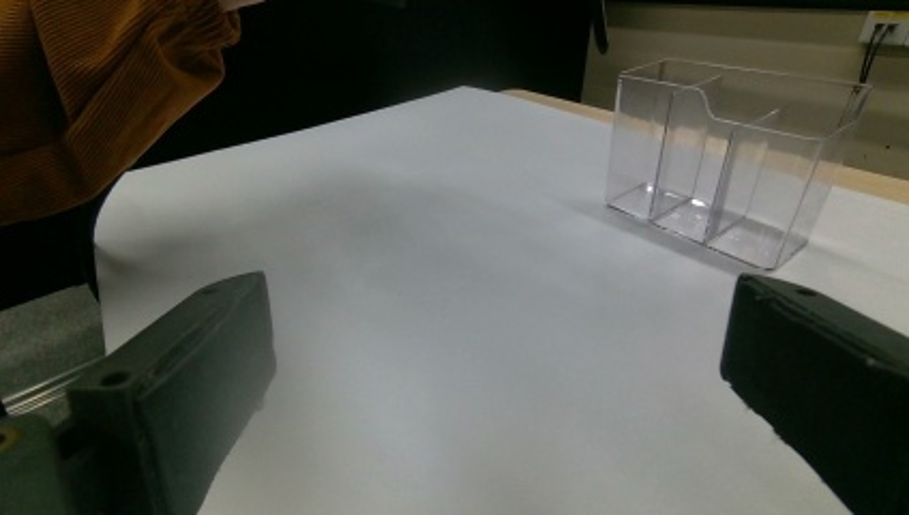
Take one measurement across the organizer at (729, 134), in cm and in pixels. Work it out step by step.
Physical size ≈ 12.1 cm
Edge pixels: (722, 252), (746, 69)
Apparent size = sqrt((746 - 722)^2 + (252 - 69)^2) = 185 px
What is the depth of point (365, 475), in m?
0.192
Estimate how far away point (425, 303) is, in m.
0.282
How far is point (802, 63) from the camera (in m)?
1.211
